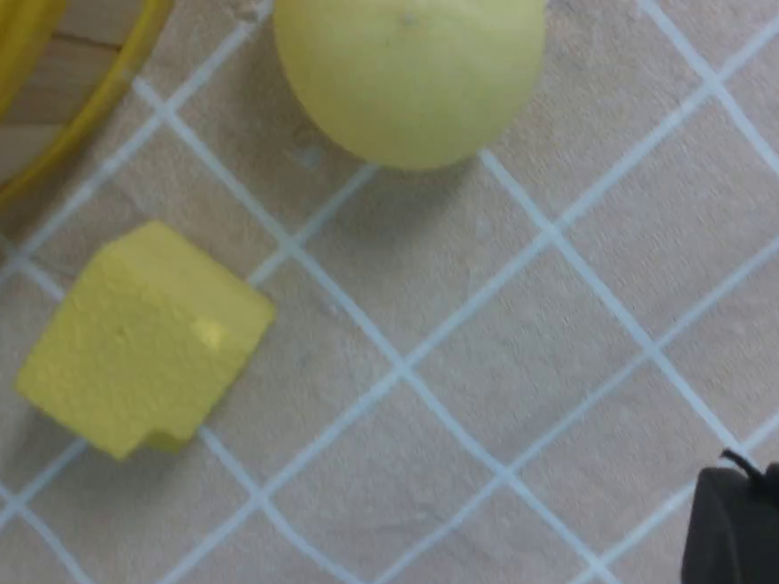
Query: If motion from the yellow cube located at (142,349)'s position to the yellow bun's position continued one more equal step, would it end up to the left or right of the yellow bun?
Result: right
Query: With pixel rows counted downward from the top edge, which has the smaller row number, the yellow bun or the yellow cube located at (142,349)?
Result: the yellow bun
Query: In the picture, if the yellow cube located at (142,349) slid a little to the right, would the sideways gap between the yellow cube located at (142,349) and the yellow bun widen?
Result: no
